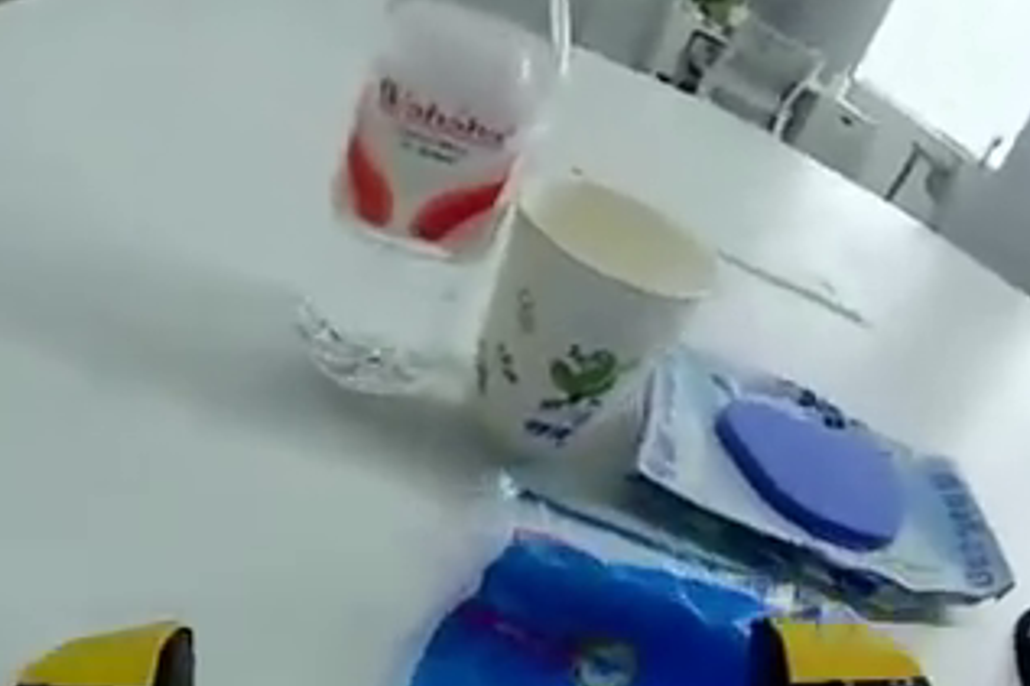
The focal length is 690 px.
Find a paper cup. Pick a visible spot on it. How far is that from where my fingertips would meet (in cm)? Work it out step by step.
Where the fingertips would meet: at (461, 592), depth ≈ 12.4 cm
Paper cup: at (599, 287), depth ≈ 18.7 cm
Ahead = object depth - fingertip depth = 18.7 - 12.4 = 6.3 cm
Right of the fingertips ≈ 3.7 cm
Down from the fingertips ≈ -6.2 cm
Total distance = sqrt(ahead^2 + right^2 + down^2) = sqrt(6.3^2 + 3.7^2 + (-6.2)^2) = 9.6 cm
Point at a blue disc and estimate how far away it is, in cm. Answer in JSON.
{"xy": [823, 476], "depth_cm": 27.0}
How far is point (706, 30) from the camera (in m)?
3.04
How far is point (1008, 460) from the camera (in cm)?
40.1
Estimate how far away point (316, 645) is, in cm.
15.6
